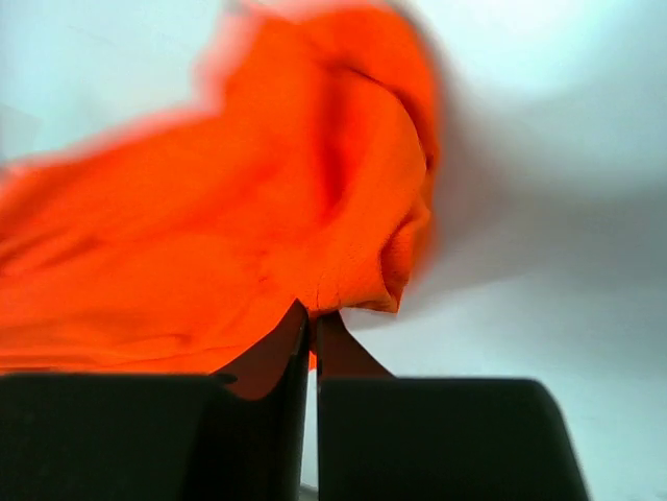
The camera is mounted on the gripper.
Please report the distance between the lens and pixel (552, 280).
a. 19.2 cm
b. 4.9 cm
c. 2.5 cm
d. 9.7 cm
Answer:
a.
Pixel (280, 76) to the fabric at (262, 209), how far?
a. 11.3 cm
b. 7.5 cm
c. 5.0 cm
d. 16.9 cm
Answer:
b.
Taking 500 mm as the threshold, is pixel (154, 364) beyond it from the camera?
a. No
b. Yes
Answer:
a.
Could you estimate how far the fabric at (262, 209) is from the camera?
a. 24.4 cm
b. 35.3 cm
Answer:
a.
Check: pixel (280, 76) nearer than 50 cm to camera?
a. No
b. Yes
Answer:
b.
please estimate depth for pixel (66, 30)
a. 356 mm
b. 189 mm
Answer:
a.
